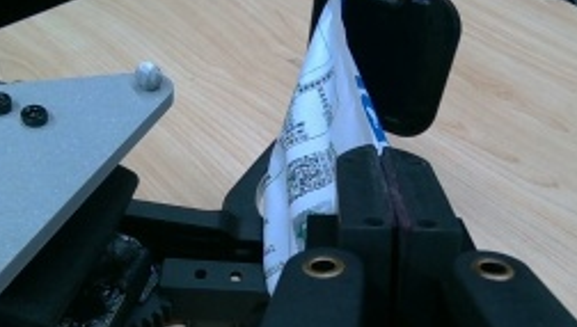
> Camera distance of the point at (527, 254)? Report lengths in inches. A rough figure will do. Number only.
12
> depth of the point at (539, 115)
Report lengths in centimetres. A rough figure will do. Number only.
39
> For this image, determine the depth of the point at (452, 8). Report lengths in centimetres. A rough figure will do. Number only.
21
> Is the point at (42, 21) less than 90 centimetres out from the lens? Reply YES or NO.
YES
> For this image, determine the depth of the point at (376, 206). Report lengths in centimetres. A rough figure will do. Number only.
8
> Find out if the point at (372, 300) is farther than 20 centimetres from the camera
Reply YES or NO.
NO
